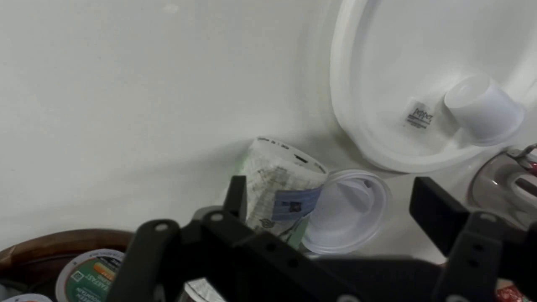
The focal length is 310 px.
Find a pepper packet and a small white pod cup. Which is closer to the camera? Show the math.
Pepper packet: pixel (419, 114), depth ≈ 27.2 cm
Small white pod cup: pixel (484, 109), depth ≈ 24.3 cm
Compare the depths: 24.3 < 27.2
Answer: small white pod cup
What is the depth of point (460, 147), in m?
0.29
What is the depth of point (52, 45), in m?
0.18
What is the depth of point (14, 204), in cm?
22.0
